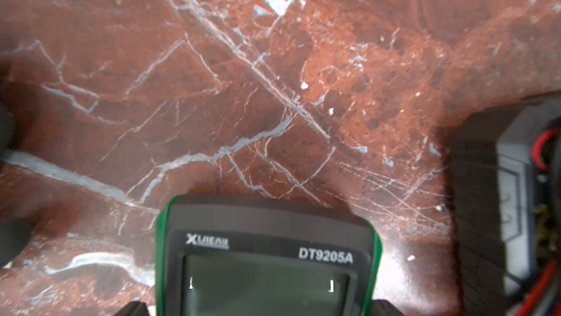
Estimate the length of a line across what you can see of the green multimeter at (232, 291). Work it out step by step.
Actual span ≈ 8.3 cm
Edges: (155, 291), (372, 291)
Apparent span = 372 - 155 = 217 px
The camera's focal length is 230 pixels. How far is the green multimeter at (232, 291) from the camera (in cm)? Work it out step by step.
Distance from the camera = focal length * actual span / apparent span = 230 * 8.3 / 217 = 8.8 cm
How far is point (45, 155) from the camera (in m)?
0.106
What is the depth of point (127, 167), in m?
0.106
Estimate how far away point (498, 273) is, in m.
0.087
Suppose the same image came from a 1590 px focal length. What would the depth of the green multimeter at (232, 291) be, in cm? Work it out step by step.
Distance from the camera = focal length * actual span / apparent span = 1590 * 8.3 / 217 = 60.8 cm
